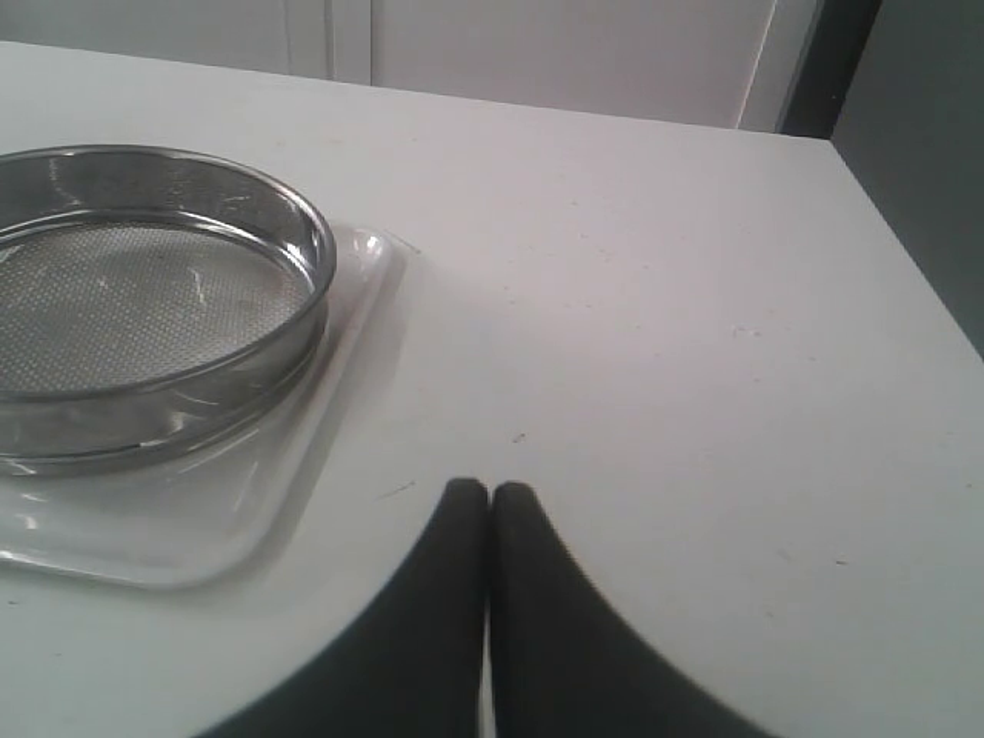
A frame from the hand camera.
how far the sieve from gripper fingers 342 mm
